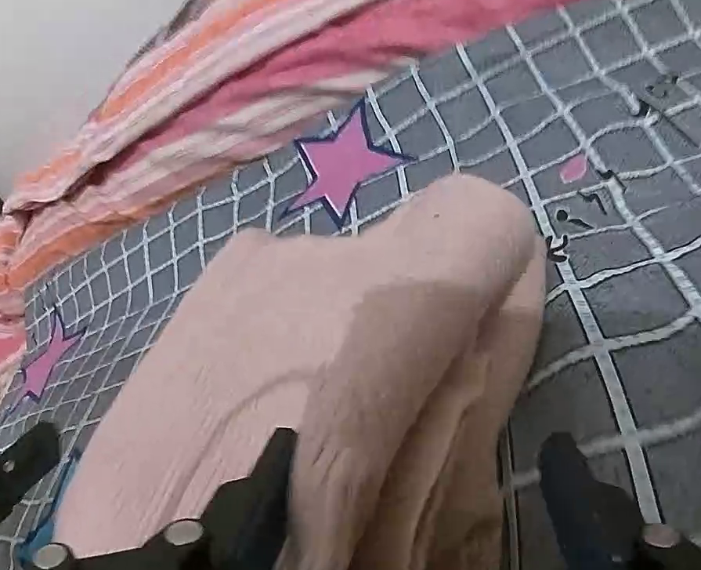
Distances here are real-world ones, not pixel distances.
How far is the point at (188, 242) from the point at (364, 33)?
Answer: Roughly 260 millimetres.
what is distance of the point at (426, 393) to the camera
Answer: Its depth is about 116 millimetres.
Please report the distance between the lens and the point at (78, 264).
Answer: The camera is 568 millimetres from the point at (78, 264).
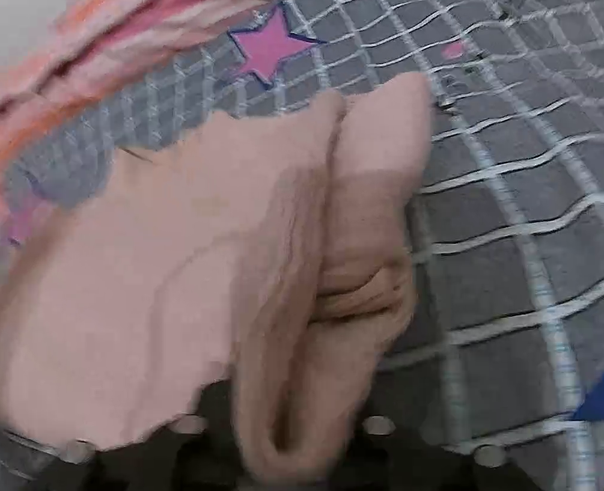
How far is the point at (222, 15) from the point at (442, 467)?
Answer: Roughly 467 millimetres.
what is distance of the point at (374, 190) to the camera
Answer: Its depth is about 132 millimetres.
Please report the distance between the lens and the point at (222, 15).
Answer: The camera is 377 millimetres from the point at (222, 15).
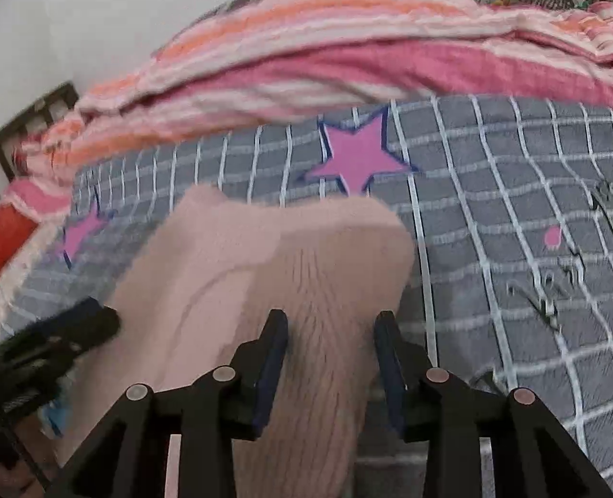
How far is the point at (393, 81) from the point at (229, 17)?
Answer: Roughly 274 millimetres.
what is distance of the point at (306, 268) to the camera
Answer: Its depth is about 160 millimetres.
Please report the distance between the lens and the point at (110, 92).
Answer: The camera is 421 millimetres from the point at (110, 92).
